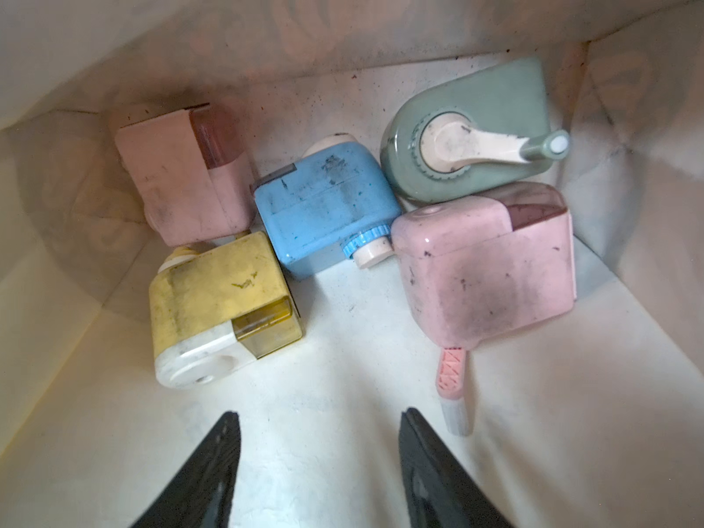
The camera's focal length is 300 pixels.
The depth of the spot at [309, 267] is nineteen centimetres.
In the depth comparison of the spot at [379, 309] and the spot at [571, 263], the closer one is the spot at [571, 263].
Going straight from the spot at [290, 188] to the spot at [309, 267] covers five centimetres.
Relative to the camera, the spot at [241, 279] sits at a depth of seventeen centimetres.
